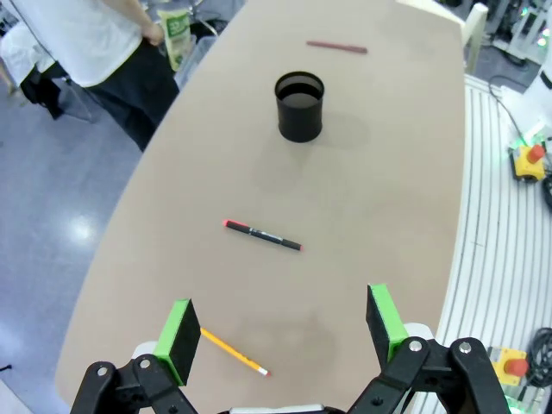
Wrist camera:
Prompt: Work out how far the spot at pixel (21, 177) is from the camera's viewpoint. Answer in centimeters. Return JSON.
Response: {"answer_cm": 181.0}

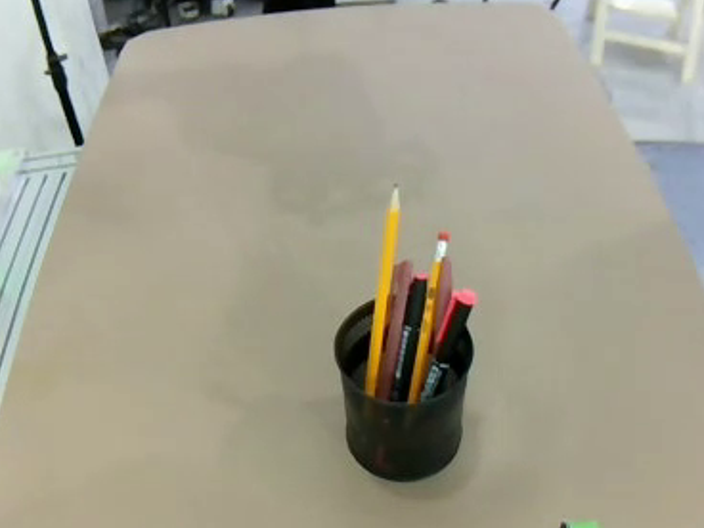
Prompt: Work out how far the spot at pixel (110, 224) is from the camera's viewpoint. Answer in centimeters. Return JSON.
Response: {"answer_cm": 65.2}

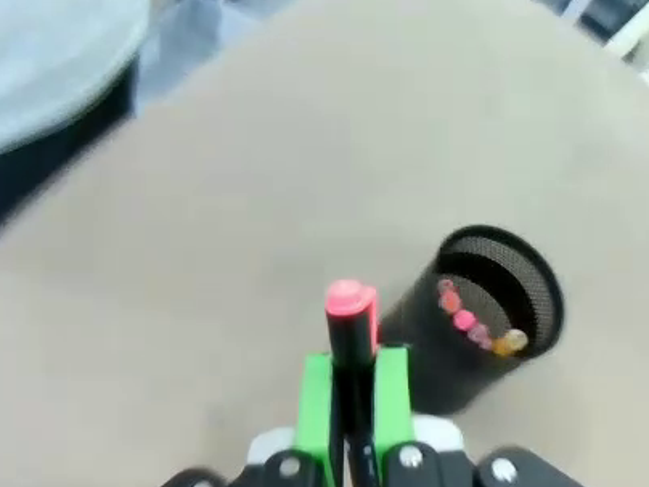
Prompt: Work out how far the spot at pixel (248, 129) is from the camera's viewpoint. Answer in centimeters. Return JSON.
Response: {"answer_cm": 45.0}

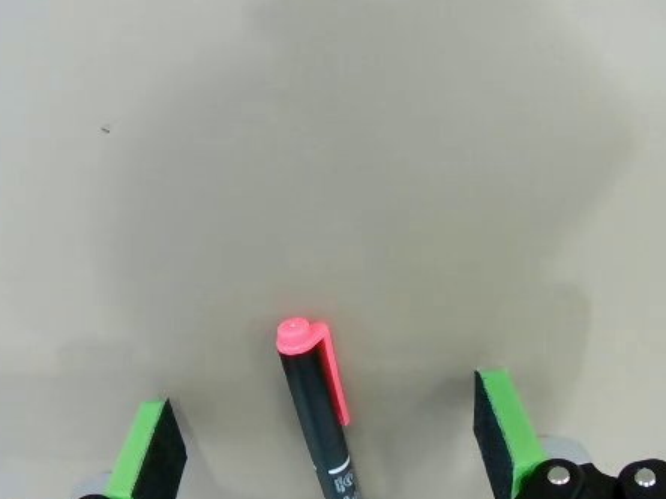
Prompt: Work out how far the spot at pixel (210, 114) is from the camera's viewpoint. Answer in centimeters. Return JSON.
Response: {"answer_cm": 11.8}

